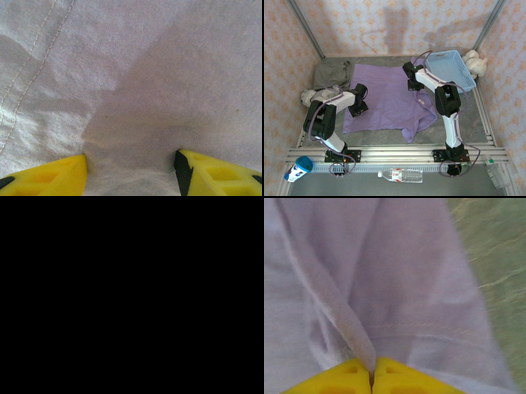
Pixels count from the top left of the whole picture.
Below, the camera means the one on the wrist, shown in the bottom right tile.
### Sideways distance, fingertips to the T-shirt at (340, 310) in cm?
1.6 cm to the left

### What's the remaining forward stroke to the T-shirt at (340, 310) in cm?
2.5 cm

